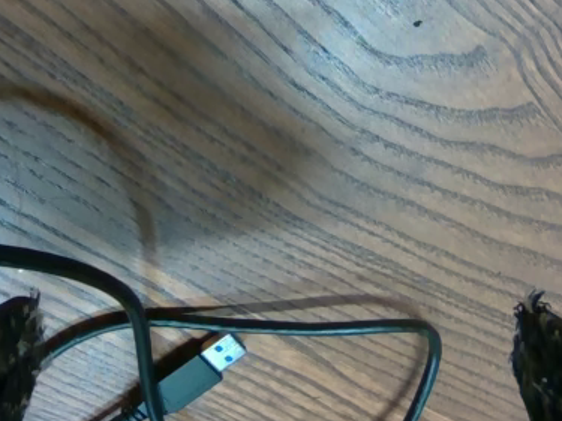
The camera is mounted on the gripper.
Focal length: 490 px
Prompt: To center the USB plug at <209, 366> on the gripper's axis, what sideways and vertical motion is required?
A. left 1.0 inches and up 2.7 inches
B. right 1.0 inches and up 2.7 inches
C. left 1.0 inches and down 2.7 inches
D. right 1.0 inches and down 2.7 inches
Response: C

Prompt: How far forward must the end effector still travel before its fingertips come level with the USB plug at <209, 366>?
A. 2.0 inches
B. 1.1 inches
Response: A

